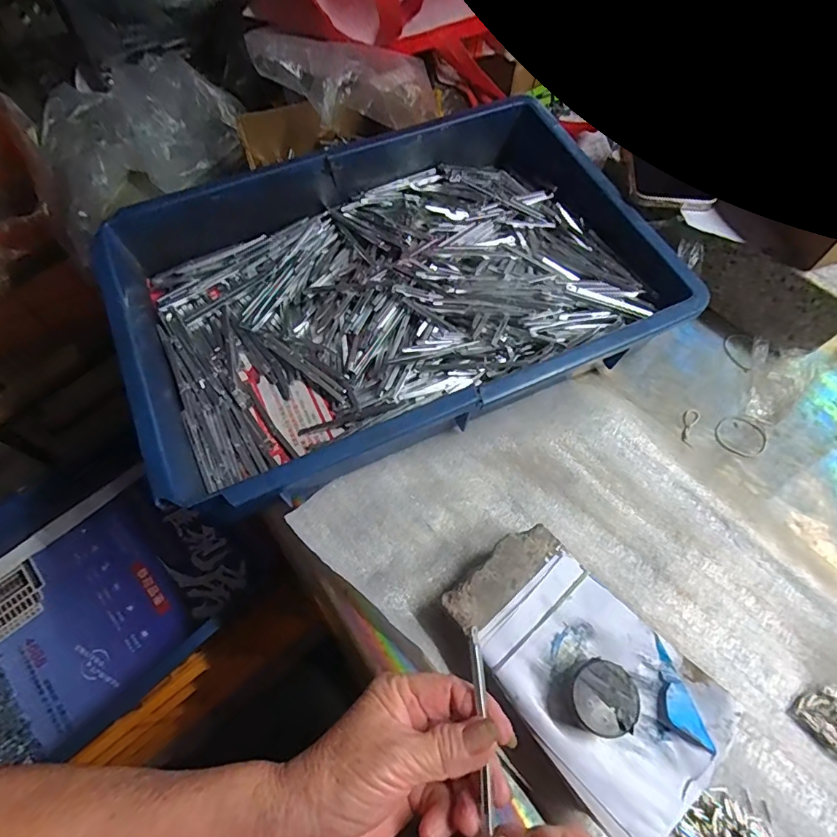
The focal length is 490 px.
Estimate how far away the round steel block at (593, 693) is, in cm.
28.6
